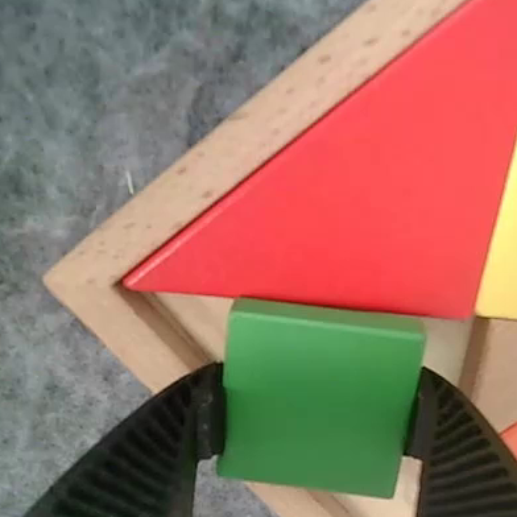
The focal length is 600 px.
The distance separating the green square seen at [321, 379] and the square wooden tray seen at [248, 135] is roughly 0.049 metres.
